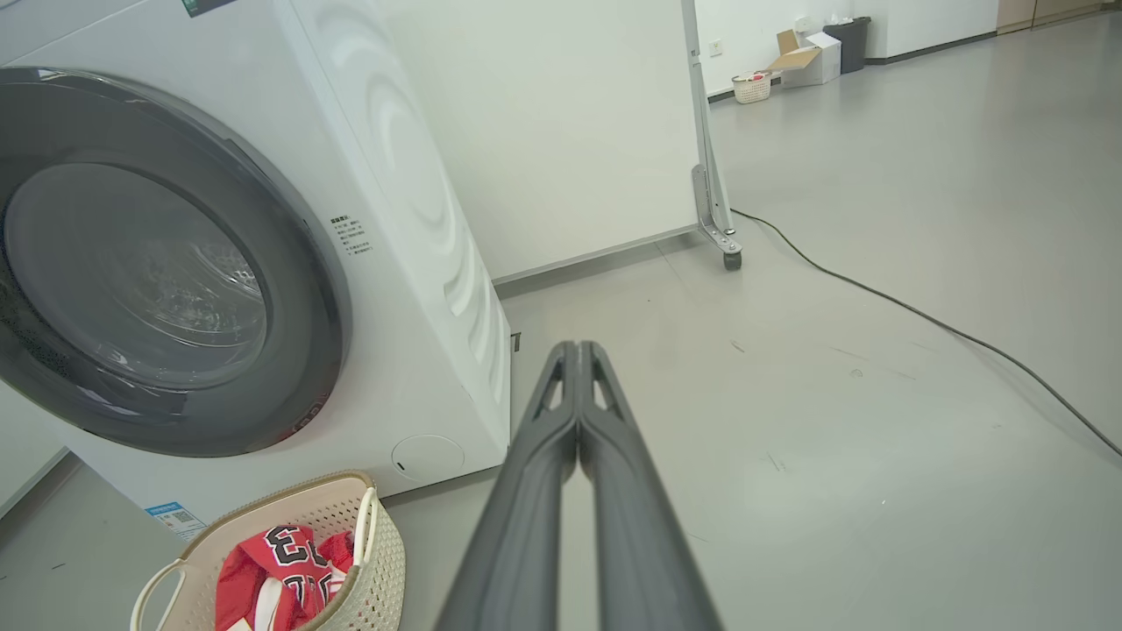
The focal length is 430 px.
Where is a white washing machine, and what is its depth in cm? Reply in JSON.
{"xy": [255, 329], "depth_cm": 57.5}
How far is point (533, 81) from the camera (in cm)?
96.3
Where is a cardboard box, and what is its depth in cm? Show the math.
Location: (808, 64)
Opposite edges: (778, 58), (840, 61)
Span in pixels = sqrt((840 - 778)**2 + (61 - 58)**2) = 62 px
Physical span ~ 40.0 cm
Distance from the camera = focal length * physical span / span in pixels = 430 * 40.0 / 62 = 277.4 cm
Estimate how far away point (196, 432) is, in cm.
57.2
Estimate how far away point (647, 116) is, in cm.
102.7
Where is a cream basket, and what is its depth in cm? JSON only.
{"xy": [333, 505], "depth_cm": 65.0}
